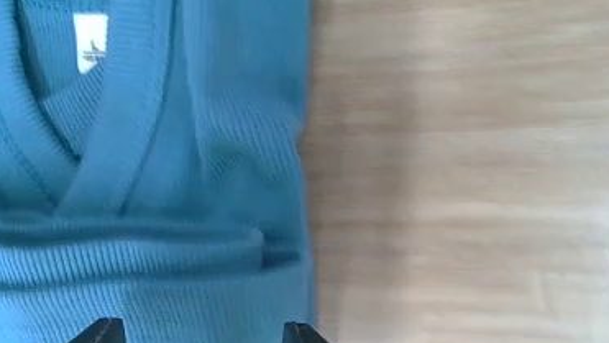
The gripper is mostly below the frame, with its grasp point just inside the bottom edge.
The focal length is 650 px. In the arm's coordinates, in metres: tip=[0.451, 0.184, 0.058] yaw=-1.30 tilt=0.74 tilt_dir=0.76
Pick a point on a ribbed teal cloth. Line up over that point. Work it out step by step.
Ribbed teal cloth: at (61, 181)
Where the gripper would land: (210, 326)
Error right in the picture ≈ -0.058 m
Error up in the picture ≈ 0.031 m
Picture right, in the arm's axes = (cos(yaw), sin(yaw)) = (cos(-1.30), sin(-1.30)) = (0.267, -0.964)
Picture up, in the arm's axes = (-sin(yaw), cos(yaw)) = (0.964, 0.267)
Move = error right * picture right + error up * picture up = -0.058 * (0.267, -0.964) + 0.031 * (0.964, 0.267) = (0.014, 0.064) m
Goal = tip + move = (0.451, 0.184) + (0.014, 0.064) = (0.465, 0.248) m
Length of the move = sqrt(0.014^2 + 0.064^2) = 0.066 m
Lined up before the move (within 0.02 m)? 0.066 >= 0.02, so no
